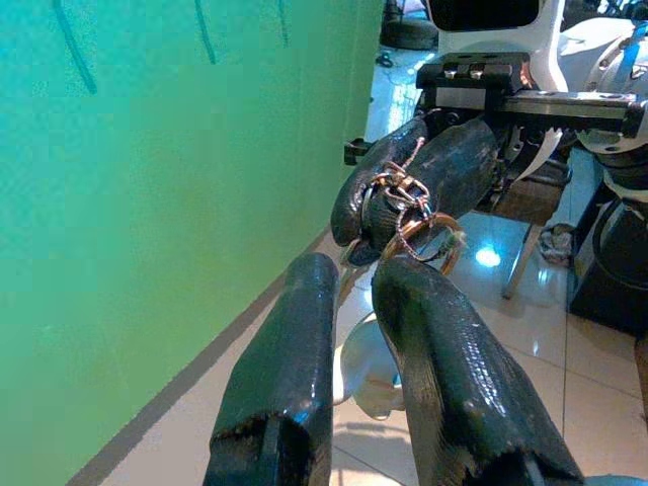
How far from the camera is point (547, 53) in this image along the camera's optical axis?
146mm

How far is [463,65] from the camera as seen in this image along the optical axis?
0.15m

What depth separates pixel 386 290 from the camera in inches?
3.48

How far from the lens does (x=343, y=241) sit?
108 mm

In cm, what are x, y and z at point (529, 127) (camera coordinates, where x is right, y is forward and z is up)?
(7.2, 14.6, 4.1)

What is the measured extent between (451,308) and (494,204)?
0.10 m

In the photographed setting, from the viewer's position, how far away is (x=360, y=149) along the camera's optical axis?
179 millimetres

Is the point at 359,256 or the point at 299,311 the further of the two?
the point at 359,256

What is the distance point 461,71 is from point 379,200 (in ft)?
0.25

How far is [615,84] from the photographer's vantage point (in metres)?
0.19

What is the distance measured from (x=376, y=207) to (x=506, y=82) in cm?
7.6

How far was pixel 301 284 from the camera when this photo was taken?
0.263 ft

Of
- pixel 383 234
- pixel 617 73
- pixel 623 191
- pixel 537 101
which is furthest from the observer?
pixel 623 191

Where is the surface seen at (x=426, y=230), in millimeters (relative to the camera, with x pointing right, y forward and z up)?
(24, 100, 3)

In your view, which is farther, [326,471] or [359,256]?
[359,256]

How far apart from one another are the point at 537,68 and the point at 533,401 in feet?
0.43

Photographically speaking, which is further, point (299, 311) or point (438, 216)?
point (438, 216)

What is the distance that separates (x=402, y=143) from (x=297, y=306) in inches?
3.16

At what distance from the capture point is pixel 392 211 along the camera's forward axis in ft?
0.33

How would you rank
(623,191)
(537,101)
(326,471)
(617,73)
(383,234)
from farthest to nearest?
(623,191) → (617,73) → (537,101) → (383,234) → (326,471)

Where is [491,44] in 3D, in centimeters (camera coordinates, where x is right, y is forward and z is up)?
(6.0, 15.0, 7.3)

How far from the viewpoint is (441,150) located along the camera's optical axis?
0.12m
